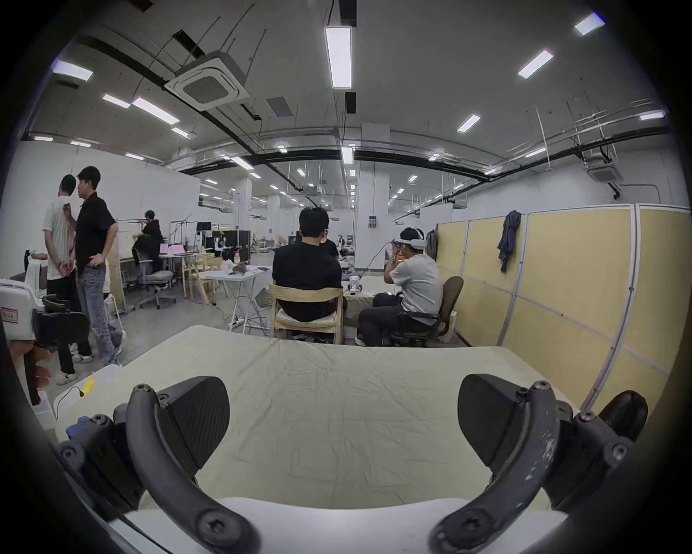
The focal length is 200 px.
What is the distance between the camera and the point at (374, 247) (m)?
Roughly 6.50 m.
Please give distance of the point at (360, 255) from the point at (419, 114). (Unit: m)
Roughly 5.06 m.
Tell me how far into the scene the point at (292, 127) sits, measured from the camera. (Unit: m)
Roughly 5.80 m.
Is the point at (350, 396) in front of the point at (360, 255), as seen from the camera? Yes or no?
Yes.
In three-dimensional space, how far apart are the point at (374, 247) and the point at (353, 104) (m)?
Roughly 4.62 m.
Find the distance between the point at (353, 104) and the camera. (Unit: m)
Roughly 4.64 m.
distance camera the point at (389, 118)
(Unit: m)
Roughly 5.27 m.
the point at (419, 114) further than 2 m from cam
Yes or no?
Yes.
